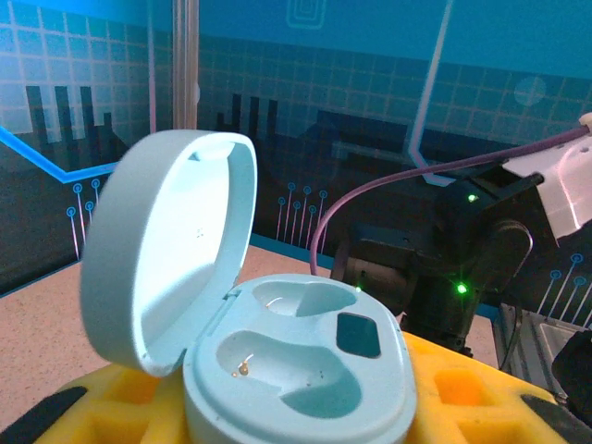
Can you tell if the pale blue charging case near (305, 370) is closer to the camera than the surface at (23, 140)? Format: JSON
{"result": true}

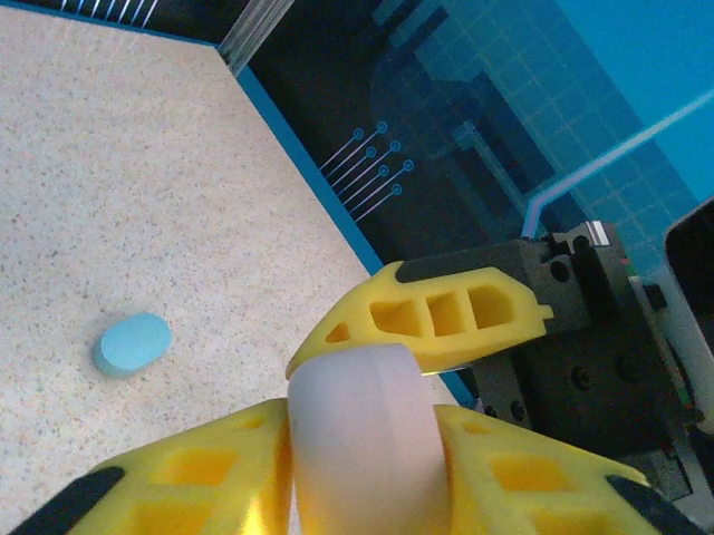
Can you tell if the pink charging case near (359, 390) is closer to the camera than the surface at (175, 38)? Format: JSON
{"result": true}

